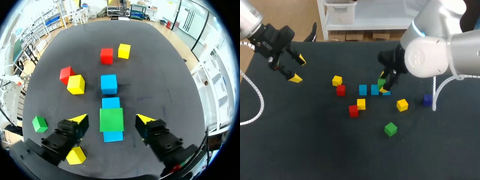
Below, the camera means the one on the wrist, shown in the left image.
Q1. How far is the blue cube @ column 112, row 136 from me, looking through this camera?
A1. 0.107m

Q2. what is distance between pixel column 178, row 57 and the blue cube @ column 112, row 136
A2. 0.377m

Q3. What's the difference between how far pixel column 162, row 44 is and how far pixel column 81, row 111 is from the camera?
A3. 0.120m

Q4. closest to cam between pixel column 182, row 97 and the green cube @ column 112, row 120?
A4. The green cube @ column 112, row 120

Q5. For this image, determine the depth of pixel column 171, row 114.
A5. 0.147m

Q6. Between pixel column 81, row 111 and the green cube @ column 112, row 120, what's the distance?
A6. 0.091m

